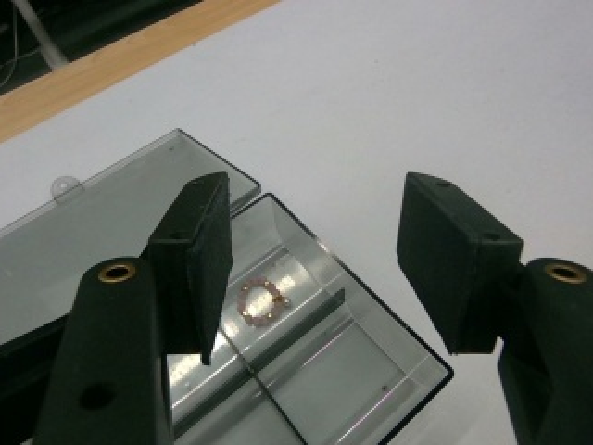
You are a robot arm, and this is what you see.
1. What's the z-distance of the spot at (x=243, y=384) from the camera, in mm? Just the number.
202
2. Please report the distance between the lens and the spot at (x=273, y=93). Answer in mm. Just the number.
331
3. Relative to the camera, is the spot at (x=197, y=427) nearer than the spot at (x=8, y=63)?
Yes
4. Find the depth of the spot at (x=41, y=347). Answer in mm. Just the number.
68
5. does the spot at (x=267, y=67) sit closer to the lens than the spot at (x=403, y=408) does
No
6. Estimate the true distance between the spot at (x=267, y=67) and the spot at (x=41, y=347). Answer in mm. Just the number.
324
7. Calculate the distance from the spot at (x=403, y=408) to the spot at (x=243, y=384). Answer in mm. Just the number.
79
8. Distance of the spot at (x=197, y=427) relative to the spot at (x=8, y=63), in mm? Just the number.
1711
